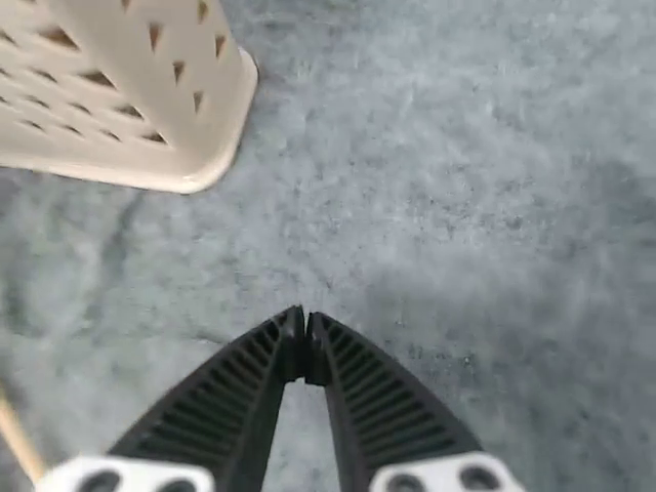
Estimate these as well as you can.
How far is the beige perforated plastic basket @ column 155, row 101 from where the picture was taken? Answer in millimeters. Answer: About 146 mm
How far is the surface at column 503, row 454 from where the picture was taken? Answer in millimeters. Answer: About 141 mm
How far is the surface at column 484, row 393 from where the picture was taken? Answer in millimeters. Answer: About 148 mm
How far is the surface at column 181, row 316 from where the picture was taken? Answer in millimeters. Answer: About 171 mm
How far is the surface at column 31, row 132 from where the picture was taken? Answer in millimeters. Answer: About 174 mm
How far is the surface at column 17, row 99 from where the picture was taken? Answer in millimeters. Answer: About 152 mm
Can you tell if the surface at column 83, row 365 is more than 200 mm away from the camera? Answer: Nope
